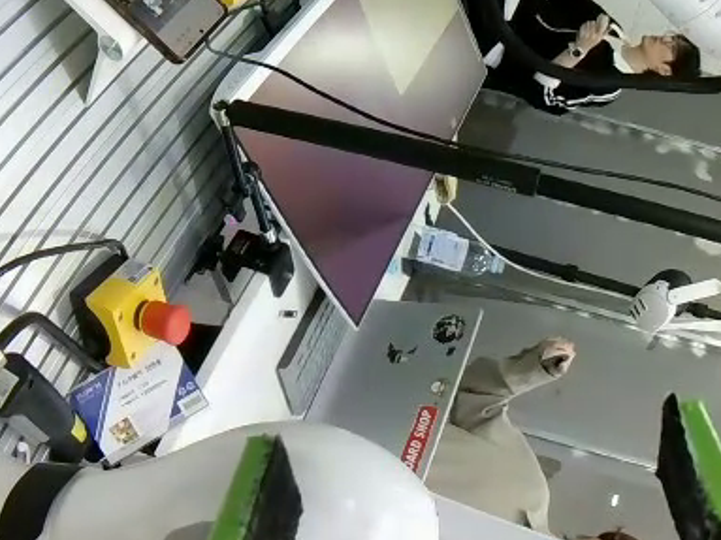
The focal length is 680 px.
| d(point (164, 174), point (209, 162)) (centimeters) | 8.2 |
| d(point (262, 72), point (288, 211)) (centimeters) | 16.2 |
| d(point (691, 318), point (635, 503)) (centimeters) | 151.9 |
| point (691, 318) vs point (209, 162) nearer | point (209, 162) |
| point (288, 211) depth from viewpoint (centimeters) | 77.8 |
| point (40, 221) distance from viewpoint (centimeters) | 53.9 |
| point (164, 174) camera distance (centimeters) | 68.7 |
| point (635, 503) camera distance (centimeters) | 251.8 |
